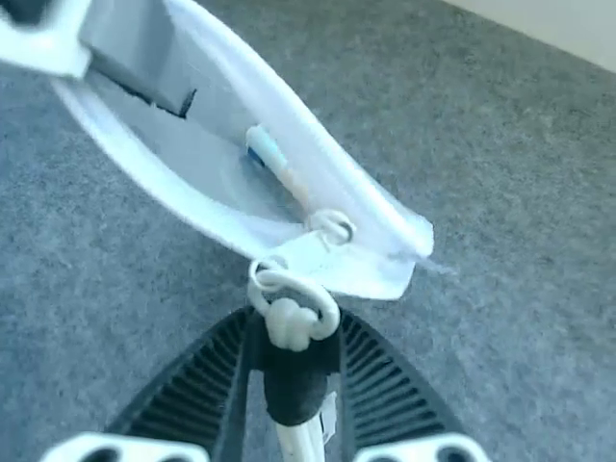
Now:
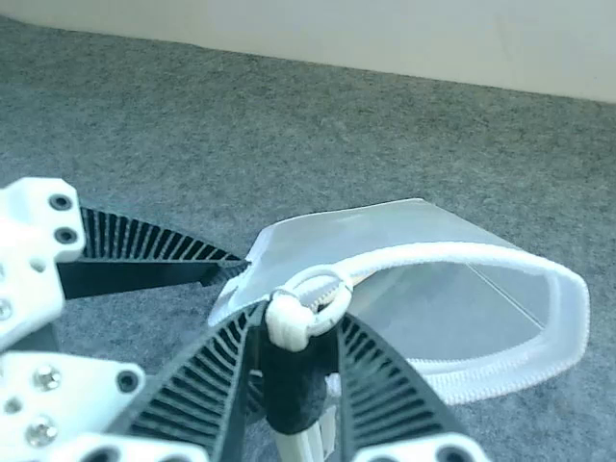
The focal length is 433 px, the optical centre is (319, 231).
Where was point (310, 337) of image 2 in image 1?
moved
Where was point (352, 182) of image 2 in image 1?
[542, 194]
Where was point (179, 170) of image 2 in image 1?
[350, 117]
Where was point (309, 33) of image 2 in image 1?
[540, 0]
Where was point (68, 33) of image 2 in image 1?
out of view
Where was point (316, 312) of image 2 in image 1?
moved
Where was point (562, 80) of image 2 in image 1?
out of view
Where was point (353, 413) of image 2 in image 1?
on the gripper
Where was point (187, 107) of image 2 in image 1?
[373, 47]
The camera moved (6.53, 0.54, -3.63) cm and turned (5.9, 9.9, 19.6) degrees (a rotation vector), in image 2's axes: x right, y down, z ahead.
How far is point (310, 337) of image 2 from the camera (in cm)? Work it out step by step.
Same point in image 1: it moved, so can't triangulate
Depth: about 11.3 cm
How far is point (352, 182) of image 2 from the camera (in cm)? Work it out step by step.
Same point in image 1: (542, 194)
Lens distortion: small
Without the rotation = (542, 194) rotated by (-5.9, -9.9, -19.6) degrees = (438, 184)
Shift in x = 438 - 352 = 86 px
Pixels from centre = 438 - 319 = 119 px
Depth = (focal length * move right - pixels from centre * move ahead) / shift = (433 * 6.53 - 119 * (-3.63)) / 86 = (2827.49 - (-431.97)) / 86 = 3259.46 / 86 = 37.9 cm
